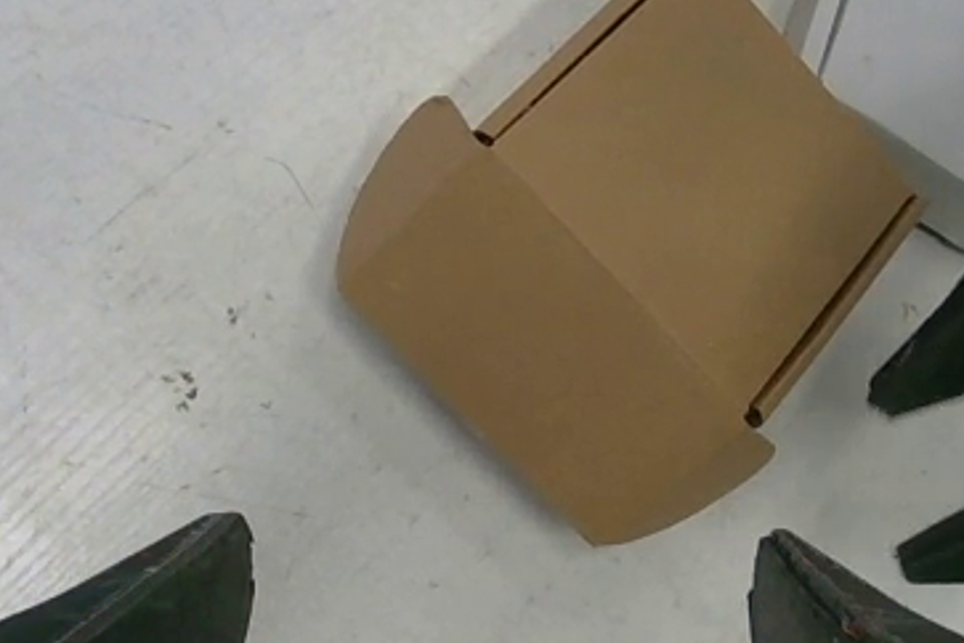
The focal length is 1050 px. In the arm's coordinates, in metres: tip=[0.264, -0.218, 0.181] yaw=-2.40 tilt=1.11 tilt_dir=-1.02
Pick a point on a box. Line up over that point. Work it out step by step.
Box: pixel (609, 269)
Going straight down, the gripper lands at: (314, 587)
Error right in the image ≈ 0.064 m
Error up in the image ≈ 0.084 m
Image right, in the arm's axes = (cos(yaw), sin(yaw)) = (cos(-2.40), sin(-2.40)) = (-0.737, -0.675)
Image up, in the arm's axes = (-sin(yaw), cos(yaw)) = (0.675, -0.737)
Move = error right × image right + error up × image up = 0.064 × (-0.737, -0.675) + 0.084 × (0.675, -0.737) = (0.010, -0.105) m
Goal = tip + move = (0.264, -0.218) + (0.010, -0.105) = (0.274, -0.323) m
Distance to move = √(0.010² + (-0.105)²) = 0.105 m
Lined up before the move (within 0.02 m)? 0.105 ≥ 0.02, so no
